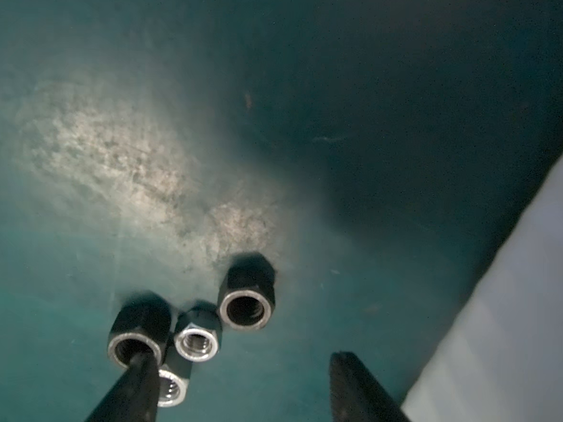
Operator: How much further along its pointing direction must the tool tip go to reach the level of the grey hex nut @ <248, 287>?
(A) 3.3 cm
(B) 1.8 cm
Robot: (A)
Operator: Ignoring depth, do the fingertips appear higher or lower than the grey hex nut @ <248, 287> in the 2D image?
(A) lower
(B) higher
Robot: (A)
